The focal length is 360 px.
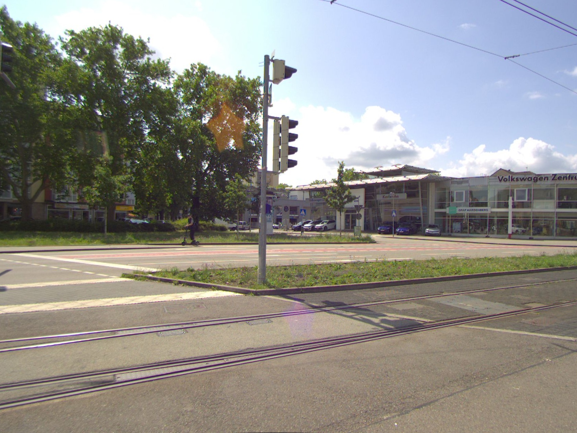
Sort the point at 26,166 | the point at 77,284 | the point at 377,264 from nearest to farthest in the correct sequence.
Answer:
1. the point at 77,284
2. the point at 377,264
3. the point at 26,166

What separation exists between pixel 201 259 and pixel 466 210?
41.6 metres

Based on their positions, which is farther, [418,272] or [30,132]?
[30,132]

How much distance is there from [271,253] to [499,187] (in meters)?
38.4

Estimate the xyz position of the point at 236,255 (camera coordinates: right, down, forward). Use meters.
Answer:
(-2.29, 1.62, 15.30)

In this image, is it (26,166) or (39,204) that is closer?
(26,166)

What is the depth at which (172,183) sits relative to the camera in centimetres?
3487

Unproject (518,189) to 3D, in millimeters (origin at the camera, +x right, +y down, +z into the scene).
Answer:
(27184, -3036, 42907)

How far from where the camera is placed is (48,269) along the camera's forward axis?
33.6 ft

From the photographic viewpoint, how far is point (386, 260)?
13.6 meters

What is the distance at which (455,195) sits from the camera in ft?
170

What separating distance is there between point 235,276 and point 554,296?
6.94 metres

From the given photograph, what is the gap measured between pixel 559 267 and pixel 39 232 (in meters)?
35.6

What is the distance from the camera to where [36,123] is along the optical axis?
29.9m

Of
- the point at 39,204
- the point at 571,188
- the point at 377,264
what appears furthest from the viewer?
the point at 39,204

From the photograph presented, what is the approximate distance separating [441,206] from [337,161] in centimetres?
2525

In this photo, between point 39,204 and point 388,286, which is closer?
point 388,286

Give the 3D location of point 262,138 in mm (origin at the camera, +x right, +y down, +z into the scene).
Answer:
(-549, -1562, 7386)

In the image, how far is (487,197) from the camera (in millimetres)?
45134

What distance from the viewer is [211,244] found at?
2260cm

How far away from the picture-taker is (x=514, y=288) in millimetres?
8345

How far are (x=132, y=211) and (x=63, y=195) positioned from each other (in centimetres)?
3241

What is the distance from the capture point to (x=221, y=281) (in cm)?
780
